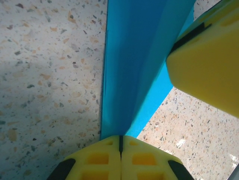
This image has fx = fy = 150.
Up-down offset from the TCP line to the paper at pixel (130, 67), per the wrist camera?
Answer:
up: 4.2 cm
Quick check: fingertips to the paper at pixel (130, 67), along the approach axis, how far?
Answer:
2.6 cm
